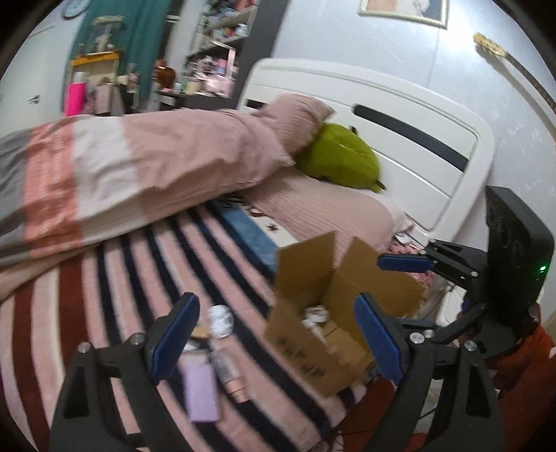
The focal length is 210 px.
Query: Checking: how far is the white headboard @ x=400, y=146 from my camera right now, in inches? Digits only.
Result: 26.6
Query: Tell me how far into the scene the copper cap @ x=237, y=390 sits, measured from the camera. Use inches. Digits only.
Result: 9.4
Query: If you measured straight from pixel x=382, y=103 to the white headboard @ x=400, y=146 with a ruler, what would you get, in inches? Digits only.
Result: 8.1
